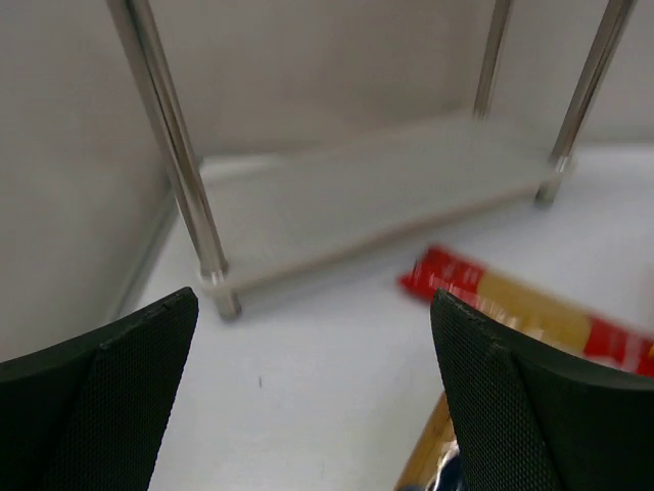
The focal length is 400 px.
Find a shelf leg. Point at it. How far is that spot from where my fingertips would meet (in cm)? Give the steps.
Where the fingertips would meet: pixel (310, 294), depth ≈ 14.9 cm
Shelf leg: pixel (133, 15), depth ≈ 24.3 cm
Ahead = object depth - fingertip depth = 24.3 - 14.9 = 9.4 cm
Right of the fingertips ≈ -11.3 cm
Down from the fingertips ≈ -16.0 cm
Straight-line distance = √(ahead² + right² + down²) = √(9.4² + (-11.3)² + (-16.0)²) = 21.7 cm
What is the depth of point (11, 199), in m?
0.36
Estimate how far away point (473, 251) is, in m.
0.51
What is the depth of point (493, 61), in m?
0.57
